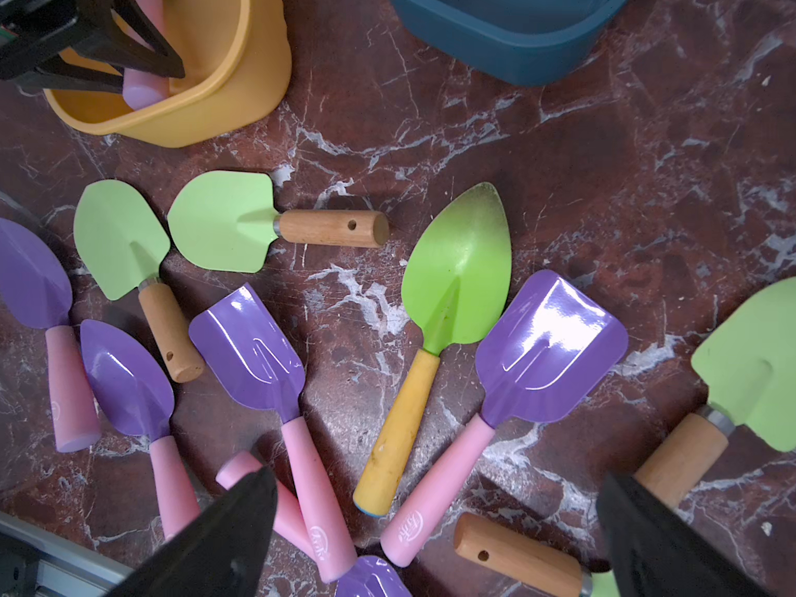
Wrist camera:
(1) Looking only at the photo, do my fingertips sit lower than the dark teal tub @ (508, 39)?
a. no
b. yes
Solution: b
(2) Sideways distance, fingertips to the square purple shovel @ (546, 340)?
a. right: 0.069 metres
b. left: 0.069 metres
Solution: a
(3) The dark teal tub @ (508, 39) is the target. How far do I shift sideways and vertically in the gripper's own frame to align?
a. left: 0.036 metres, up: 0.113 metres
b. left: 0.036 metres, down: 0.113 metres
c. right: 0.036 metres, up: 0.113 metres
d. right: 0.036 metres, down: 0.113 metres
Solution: c
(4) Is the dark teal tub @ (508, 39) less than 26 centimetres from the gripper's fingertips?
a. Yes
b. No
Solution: a
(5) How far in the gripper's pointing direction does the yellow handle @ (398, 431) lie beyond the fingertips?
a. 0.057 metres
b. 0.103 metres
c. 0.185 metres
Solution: b
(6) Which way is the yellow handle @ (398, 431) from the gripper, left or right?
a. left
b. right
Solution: a
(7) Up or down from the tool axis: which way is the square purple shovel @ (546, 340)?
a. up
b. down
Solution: b
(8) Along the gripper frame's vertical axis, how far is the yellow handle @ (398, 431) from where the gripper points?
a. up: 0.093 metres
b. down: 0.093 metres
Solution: b
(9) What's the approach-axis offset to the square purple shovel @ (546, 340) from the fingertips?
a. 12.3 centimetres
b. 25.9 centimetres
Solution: a
